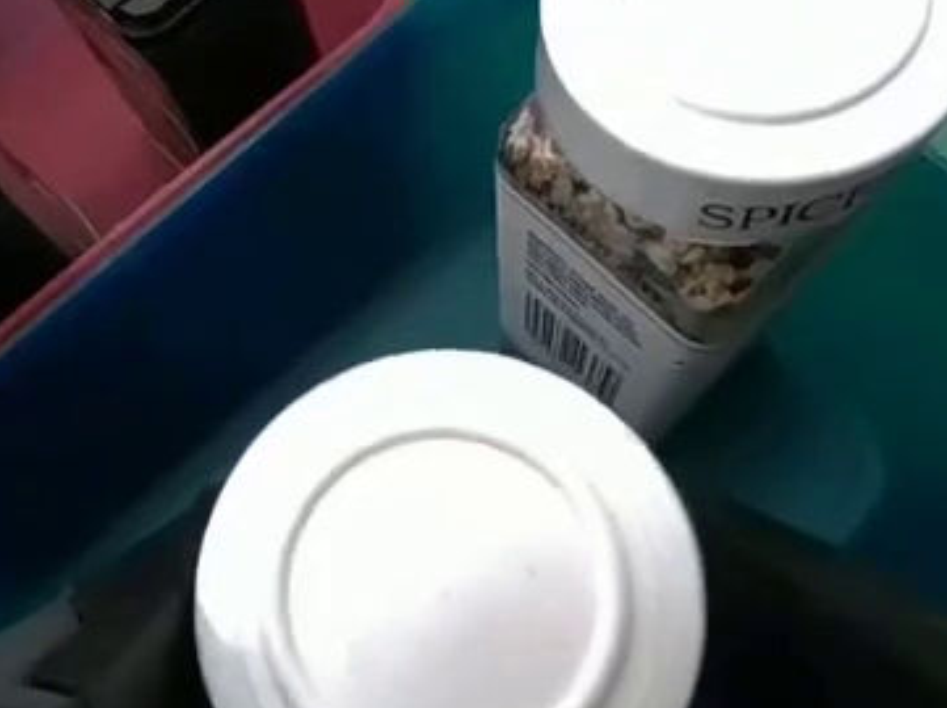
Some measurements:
Which half of the picture (left or right) would you mask so that the part of the adjoining pink tray at (x=100, y=150) disappears?
left
For someone behind the camera facing the same way, is the adjoining pink tray at (x=100, y=150) on their right-hand side?
no
